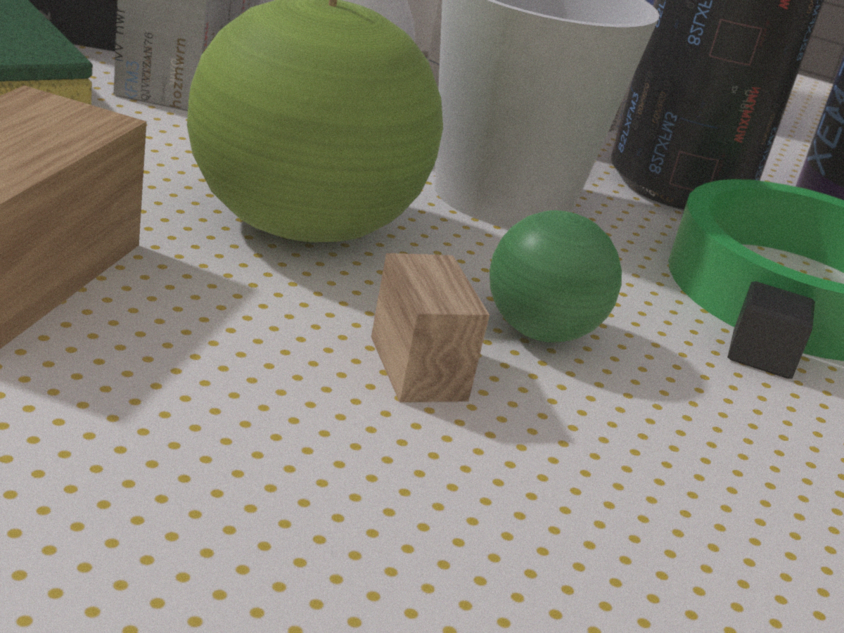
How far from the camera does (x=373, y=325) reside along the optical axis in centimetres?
32.8

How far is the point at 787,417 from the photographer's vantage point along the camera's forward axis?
0.333 m

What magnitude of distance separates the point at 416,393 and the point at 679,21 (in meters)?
0.209

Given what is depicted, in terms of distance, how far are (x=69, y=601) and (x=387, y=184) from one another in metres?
0.166

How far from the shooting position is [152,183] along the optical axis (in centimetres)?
39.3

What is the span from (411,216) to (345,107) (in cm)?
8.5

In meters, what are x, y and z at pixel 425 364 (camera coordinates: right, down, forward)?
(0.001, 0.013, 0.299)

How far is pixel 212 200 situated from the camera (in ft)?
1.282

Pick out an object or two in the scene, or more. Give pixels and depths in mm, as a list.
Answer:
- block (772, 330): 347 mm

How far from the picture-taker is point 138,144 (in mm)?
333

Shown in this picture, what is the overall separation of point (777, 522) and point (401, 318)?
0.110 meters

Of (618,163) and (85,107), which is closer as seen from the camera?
(85,107)

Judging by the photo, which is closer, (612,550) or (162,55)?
(612,550)

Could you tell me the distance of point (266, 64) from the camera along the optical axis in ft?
1.082

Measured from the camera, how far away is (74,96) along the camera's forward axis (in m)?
0.416

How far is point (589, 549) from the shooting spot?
26.5 cm

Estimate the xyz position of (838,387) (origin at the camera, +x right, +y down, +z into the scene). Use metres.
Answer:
(0.131, 0.022, 0.355)

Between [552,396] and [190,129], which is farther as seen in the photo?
[190,129]
